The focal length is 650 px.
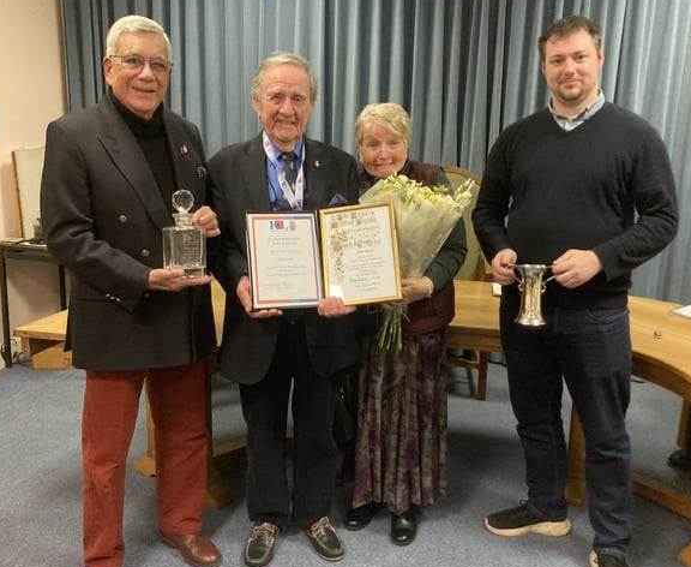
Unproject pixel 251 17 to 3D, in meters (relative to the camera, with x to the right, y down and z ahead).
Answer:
(-0.56, -1.59, 3.88)

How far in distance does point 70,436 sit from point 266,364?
158 cm

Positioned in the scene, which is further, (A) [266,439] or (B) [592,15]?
(B) [592,15]

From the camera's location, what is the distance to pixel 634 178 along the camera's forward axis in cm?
184

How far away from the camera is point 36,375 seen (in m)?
3.72

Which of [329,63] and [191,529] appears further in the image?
[329,63]

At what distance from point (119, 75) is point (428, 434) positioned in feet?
4.85

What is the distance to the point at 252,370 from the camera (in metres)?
1.94

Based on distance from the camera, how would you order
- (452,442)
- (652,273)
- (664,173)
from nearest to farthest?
(664,173), (452,442), (652,273)

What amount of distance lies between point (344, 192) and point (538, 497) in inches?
50.9

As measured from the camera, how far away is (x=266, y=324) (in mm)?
1934

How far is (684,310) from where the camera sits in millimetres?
2608

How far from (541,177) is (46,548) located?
2029 mm

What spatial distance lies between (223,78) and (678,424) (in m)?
3.22

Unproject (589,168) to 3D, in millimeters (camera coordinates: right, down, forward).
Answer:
(685, -322, 1832)

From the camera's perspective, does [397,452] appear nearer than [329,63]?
Yes

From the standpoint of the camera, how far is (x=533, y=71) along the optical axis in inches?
142

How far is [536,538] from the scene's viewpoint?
2.33 metres

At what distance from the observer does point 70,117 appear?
1.72 metres

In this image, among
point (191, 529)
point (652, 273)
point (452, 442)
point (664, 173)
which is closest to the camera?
point (664, 173)

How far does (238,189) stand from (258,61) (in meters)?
2.33

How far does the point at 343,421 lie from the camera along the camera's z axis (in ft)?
8.02

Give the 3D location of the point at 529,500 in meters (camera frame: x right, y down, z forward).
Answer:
(0.67, 0.79, 2.37)
